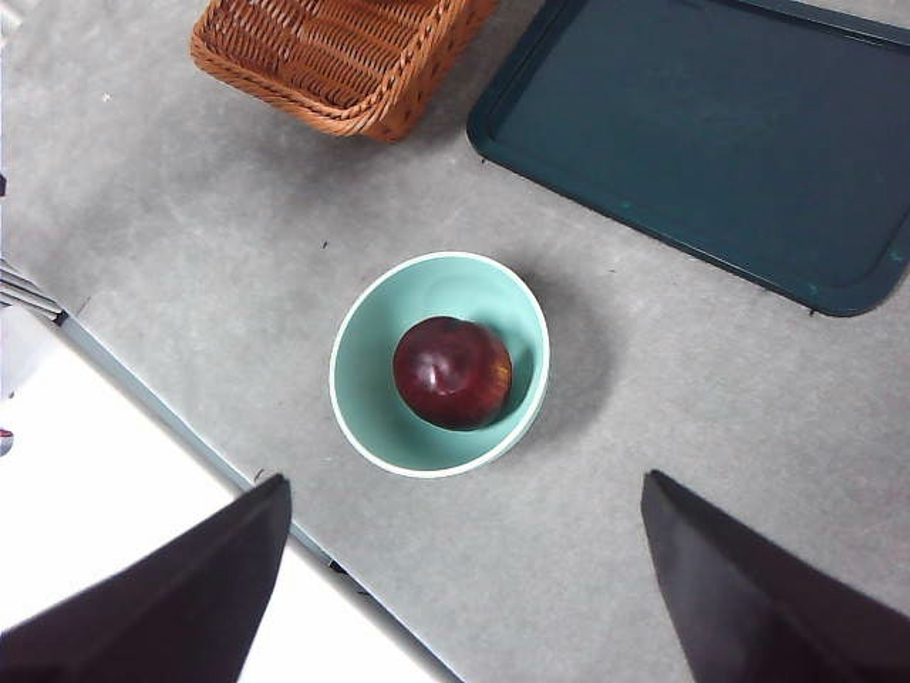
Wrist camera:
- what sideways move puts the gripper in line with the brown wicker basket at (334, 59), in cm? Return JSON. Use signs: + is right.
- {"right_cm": -9.8}
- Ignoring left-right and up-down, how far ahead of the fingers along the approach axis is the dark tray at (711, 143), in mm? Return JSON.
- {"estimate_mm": 280}
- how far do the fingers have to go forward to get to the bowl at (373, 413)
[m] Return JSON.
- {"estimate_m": 0.207}
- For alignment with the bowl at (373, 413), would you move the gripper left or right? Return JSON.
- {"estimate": "left"}
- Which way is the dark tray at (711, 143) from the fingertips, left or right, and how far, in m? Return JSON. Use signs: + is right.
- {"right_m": 0.140}
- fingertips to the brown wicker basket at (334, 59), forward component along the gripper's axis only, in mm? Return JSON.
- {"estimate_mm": 420}
